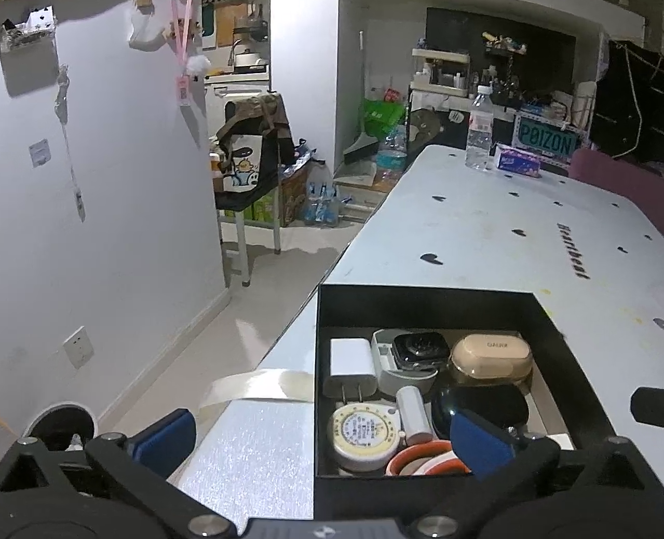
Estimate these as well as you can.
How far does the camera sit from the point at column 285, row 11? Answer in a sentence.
Seen from the camera, the point at column 285, row 11 lies at a depth of 187.4 cm.
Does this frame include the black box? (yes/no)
Yes.
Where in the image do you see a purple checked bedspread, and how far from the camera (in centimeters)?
The camera can't see the purple checked bedspread from here.
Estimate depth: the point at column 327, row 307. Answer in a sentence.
The distance from the camera to the point at column 327, row 307 is 32.1 cm.
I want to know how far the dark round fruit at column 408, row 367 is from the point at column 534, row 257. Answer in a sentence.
There isn't a dark round fruit in this view.
